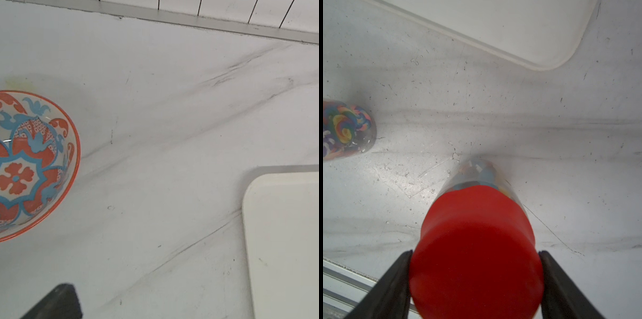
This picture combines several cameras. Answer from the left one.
So how far away from us is the spot at (222, 53) in this picture in cm? Digits only. 40.2
Tell me which of the spot at (187, 156) and the spot at (224, 308) is more distant from the lens. spot at (187, 156)
Does the gap between the lens and the spot at (123, 201) exceed 23 cm? Return a boolean. True
Am I right that the spot at (61, 294) is closer to the camera than the spot at (34, 162), or not? Return a boolean. True
How far off is the spot at (242, 273) from whoever took this picture in cm? Digits only. 31.4
Measure the spot at (224, 308) to the spot at (187, 156), straight line. Measure in cm. Digits only. 14.1
